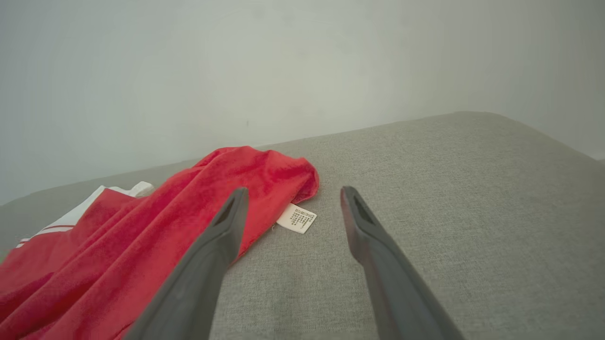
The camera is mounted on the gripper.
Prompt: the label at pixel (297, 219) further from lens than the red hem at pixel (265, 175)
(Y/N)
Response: N.

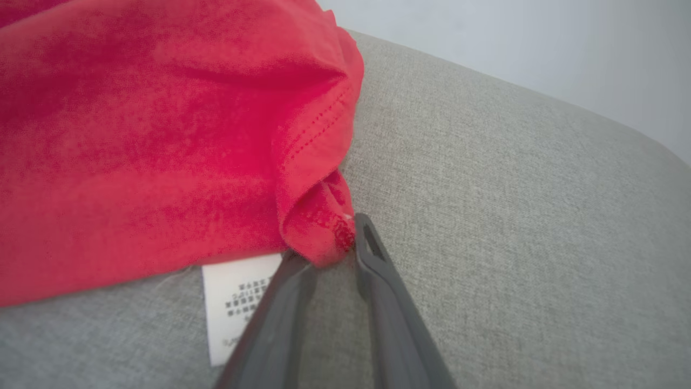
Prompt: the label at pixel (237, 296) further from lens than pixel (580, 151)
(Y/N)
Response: N.

